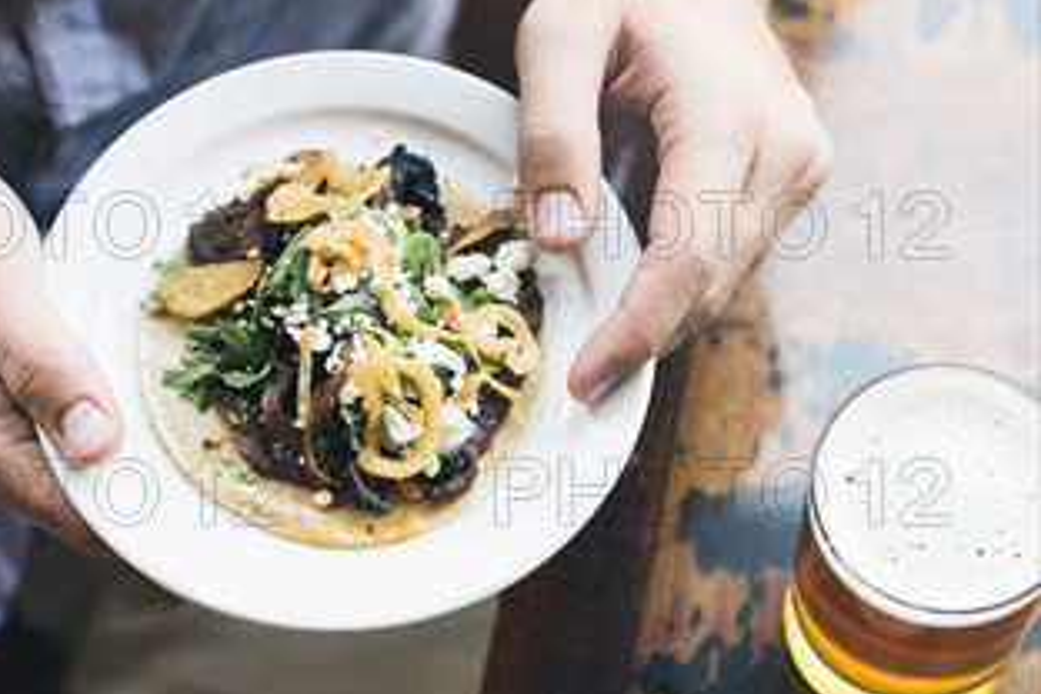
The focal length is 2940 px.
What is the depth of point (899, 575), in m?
0.823
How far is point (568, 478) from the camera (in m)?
0.868
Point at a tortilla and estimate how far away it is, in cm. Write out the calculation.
Position in the image: (275, 495)
Edges: (158, 435), (492, 465)
Size in the image = √((492 - 158)² + (465 - 435)²) = 335 px
True size ≈ 10.3 cm
Distance from the camera = focal length · true size / size in the image = 2940 · 10.3 / 335 = 90.4 cm
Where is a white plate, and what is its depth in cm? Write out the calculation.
Position in the image: (208, 175)
Edges: (195, 88), (468, 602)
Size in the image = √((468 - 195)² + (602 - 88)²) = 582 px
True size ≈ 18.0 cm
Distance from the camera = focal length · true size / size in the image = 2940 · 18.0 / 582 = 90.9 cm
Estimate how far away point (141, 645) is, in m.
1.118
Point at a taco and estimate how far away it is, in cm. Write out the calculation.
Position in the image: (341, 348)
Edges: (175, 458), (515, 231)
Size in the image = √((515 - 175)² + (458 - 231)²) = 409 px
True size ≈ 12.6 cm
Distance from the camera = focal length · true size / size in the image = 2940 · 12.6 / 409 = 90.6 cm
